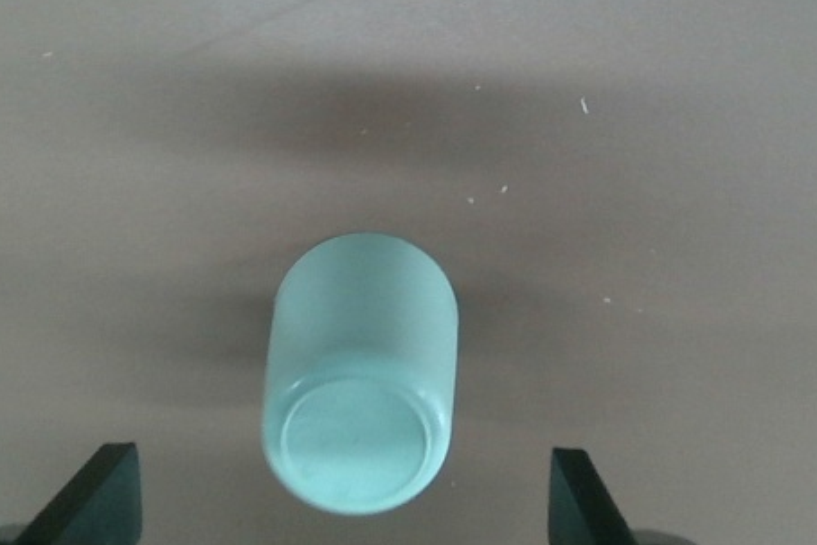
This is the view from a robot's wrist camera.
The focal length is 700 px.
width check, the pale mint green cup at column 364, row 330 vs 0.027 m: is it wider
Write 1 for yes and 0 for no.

1

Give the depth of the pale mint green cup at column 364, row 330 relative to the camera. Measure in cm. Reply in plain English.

In this image, the depth of the pale mint green cup at column 364, row 330 is roughly 20.7 cm.

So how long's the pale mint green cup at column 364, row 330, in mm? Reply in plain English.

The span of the pale mint green cup at column 364, row 330 along its longest direction is 100 mm.

